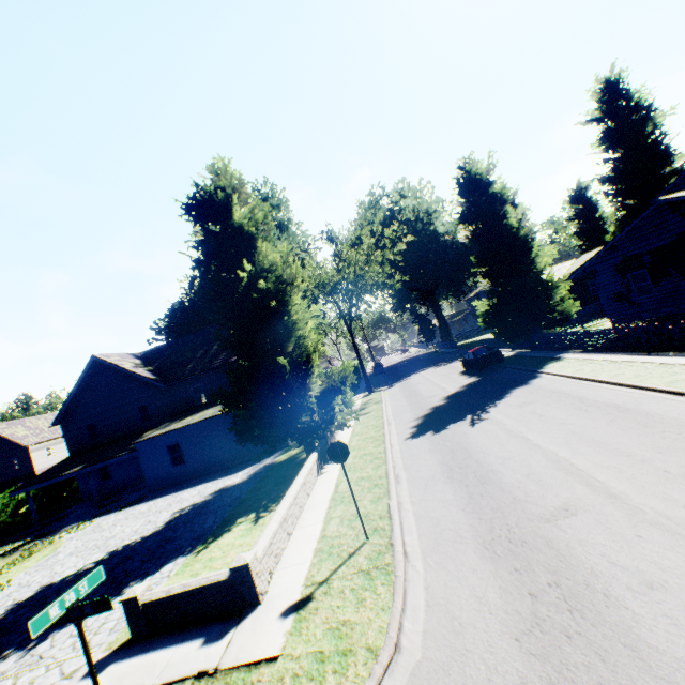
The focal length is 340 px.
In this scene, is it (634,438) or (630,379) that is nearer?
(634,438)

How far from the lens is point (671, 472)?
6691mm

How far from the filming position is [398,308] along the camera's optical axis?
7262 cm

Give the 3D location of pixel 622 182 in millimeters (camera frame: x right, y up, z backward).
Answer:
(32126, 18366, -39312)

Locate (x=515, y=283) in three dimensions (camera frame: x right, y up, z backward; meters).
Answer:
(12.59, 4.33, -24.94)

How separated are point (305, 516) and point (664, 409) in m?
10.6

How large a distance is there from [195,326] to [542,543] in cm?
4308

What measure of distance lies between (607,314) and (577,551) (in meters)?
21.8

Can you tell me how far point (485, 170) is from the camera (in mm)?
26875

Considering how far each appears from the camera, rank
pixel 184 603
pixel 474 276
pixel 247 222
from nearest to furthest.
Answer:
1. pixel 184 603
2. pixel 247 222
3. pixel 474 276

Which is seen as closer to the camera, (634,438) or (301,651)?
(301,651)

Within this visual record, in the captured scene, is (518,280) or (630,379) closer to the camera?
(630,379)

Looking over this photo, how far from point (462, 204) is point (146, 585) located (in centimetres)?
2900

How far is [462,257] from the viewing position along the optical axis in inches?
2216

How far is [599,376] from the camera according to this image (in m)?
14.1

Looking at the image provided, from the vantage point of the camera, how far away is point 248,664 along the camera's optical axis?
5414 mm

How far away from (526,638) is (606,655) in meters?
0.85

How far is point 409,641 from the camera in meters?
4.93

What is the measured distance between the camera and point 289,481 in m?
14.7

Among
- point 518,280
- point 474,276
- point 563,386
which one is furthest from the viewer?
point 474,276

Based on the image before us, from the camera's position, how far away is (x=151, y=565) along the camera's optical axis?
10773mm

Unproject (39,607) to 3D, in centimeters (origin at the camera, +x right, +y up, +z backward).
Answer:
(-933, -815, -1053)

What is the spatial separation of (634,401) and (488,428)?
14.4 ft
